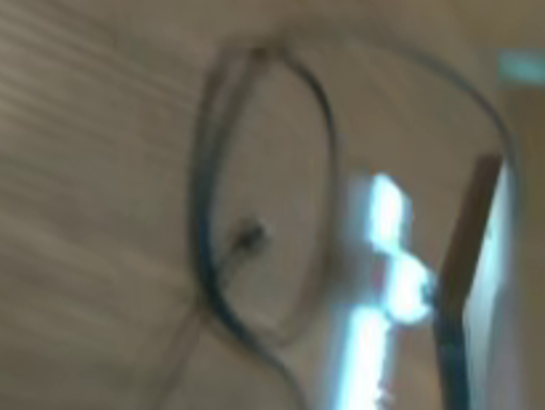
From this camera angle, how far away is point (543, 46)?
97.5 cm

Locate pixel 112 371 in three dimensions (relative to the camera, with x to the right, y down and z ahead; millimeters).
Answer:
(-78, 81, 426)

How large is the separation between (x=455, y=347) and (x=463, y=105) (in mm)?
722

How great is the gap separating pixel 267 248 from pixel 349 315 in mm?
129

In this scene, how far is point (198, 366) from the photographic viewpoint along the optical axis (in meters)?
0.493

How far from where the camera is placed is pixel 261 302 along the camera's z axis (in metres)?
0.549

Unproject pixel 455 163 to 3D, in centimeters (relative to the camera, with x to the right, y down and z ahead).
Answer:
(19.0, -4.3, 89.1)

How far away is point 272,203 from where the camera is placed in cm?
55.6

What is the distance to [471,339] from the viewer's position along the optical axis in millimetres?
221

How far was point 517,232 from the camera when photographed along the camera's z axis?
106.1cm

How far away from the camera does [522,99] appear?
3.481 ft

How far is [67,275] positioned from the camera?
392 millimetres

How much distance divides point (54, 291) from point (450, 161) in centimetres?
56.6

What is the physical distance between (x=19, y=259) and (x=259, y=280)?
20.8cm

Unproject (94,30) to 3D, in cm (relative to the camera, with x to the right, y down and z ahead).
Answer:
(-8.2, -8.0, 39.9)

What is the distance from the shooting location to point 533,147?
1.043 meters

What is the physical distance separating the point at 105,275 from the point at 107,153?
0.059m
